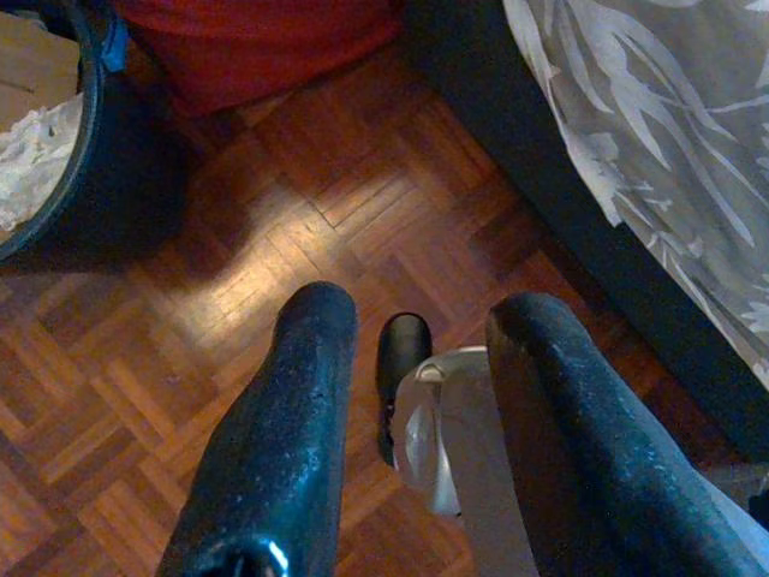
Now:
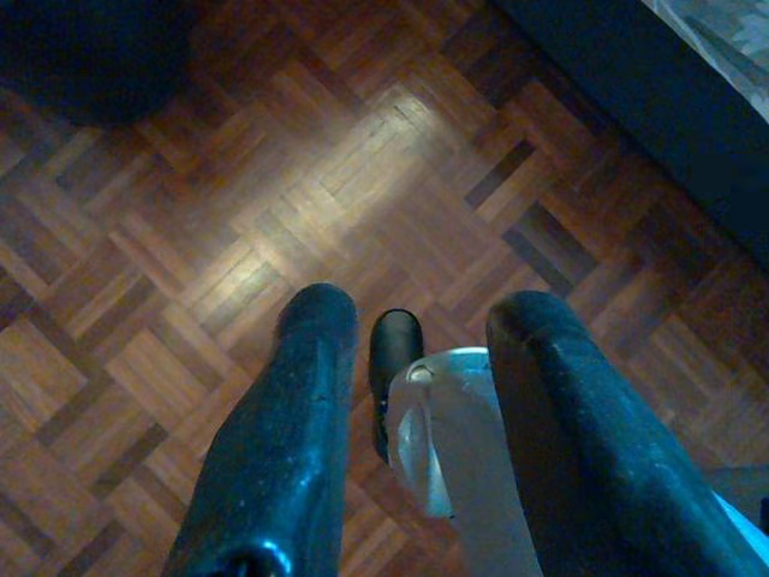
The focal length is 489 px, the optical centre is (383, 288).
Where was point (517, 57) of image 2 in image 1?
[525, 232]
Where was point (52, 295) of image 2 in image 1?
[27, 444]
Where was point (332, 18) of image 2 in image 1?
[335, 176]
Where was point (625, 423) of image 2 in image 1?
on the gripper
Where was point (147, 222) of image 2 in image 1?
[129, 378]
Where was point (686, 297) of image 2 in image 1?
hidden
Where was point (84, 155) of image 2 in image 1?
[70, 302]
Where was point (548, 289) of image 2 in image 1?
hidden
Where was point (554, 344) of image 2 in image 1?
on the gripper
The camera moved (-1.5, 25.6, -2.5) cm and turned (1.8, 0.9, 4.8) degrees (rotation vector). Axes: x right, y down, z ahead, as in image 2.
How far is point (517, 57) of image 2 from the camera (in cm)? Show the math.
Match in image 1: (525, 232)
Lens distortion: small
Corrected for the turn = (525, 232) rotated by (-1.8, -0.9, -4.8) degrees = (512, 236)
Shift in y = 236 - 57 = 179 px
Pixels from centre = 236 - 288 = -52 px
Depth = (focal length · move down - pixels from centre · move ahead) / shift = (489 · 25.6 - (-52) · (-2.5)) / 179 = (12518.4 - 130) / 179 = 12388.4 / 179 = 69.2 cm
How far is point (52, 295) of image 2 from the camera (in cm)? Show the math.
Match in image 1: (27, 444)
Lens distortion: small
Corrected for the turn = (27, 444) rotated by (-1.8, -0.9, -4.8) degrees = (26, 493)
Shift in y = 493 - 295 = 198 px
Pixels from centre = 493 - 288 = 205 px
Depth = (focal length · move down - pixels from centre · move ahead) / shift = (489 · 25.6 - 205 · (-2.5)) / 198 = (12518.4 - (-512.5)) / 198 = 13030.9 / 198 = 65.8 cm
